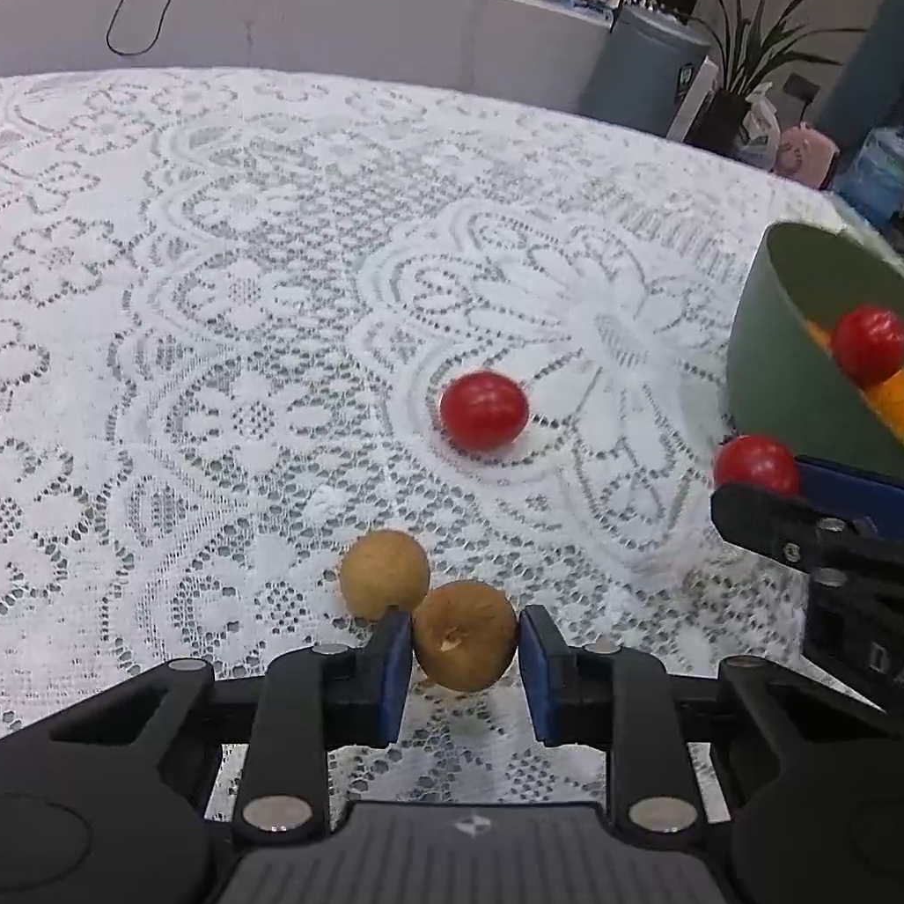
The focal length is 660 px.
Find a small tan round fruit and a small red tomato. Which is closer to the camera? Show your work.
Small tan round fruit: pixel (466, 627), depth ≈ 14.8 cm
Small red tomato: pixel (481, 408), depth ≈ 23.5 cm
Comparison: 14.8 < 23.5
Answer: small tan round fruit
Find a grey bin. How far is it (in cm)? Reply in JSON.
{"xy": [647, 67], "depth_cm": 138.9}
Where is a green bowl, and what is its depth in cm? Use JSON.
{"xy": [789, 393], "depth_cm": 24.3}
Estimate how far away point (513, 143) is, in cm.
44.9
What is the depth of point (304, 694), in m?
0.09
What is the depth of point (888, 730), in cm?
7.0
